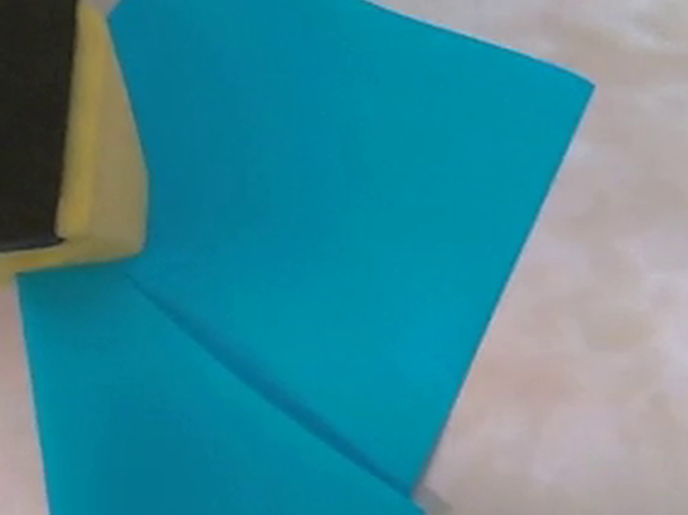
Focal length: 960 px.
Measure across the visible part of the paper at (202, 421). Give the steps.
True size ≈ 7.5 cm
Edges: (30, 353), (416, 507)
Apparent size = √((416 - 30)² + (507 - 353)²) = 416 px
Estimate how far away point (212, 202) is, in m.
0.196
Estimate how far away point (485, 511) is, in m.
0.174
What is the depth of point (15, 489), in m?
0.196
